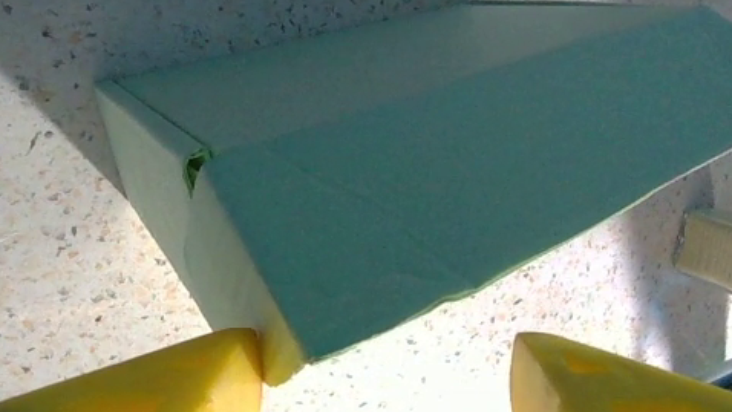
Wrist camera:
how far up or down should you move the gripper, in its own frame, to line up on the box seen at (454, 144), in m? up 0.023m
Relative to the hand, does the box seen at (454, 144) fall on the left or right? right
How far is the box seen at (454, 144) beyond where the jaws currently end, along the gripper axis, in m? 0.031m
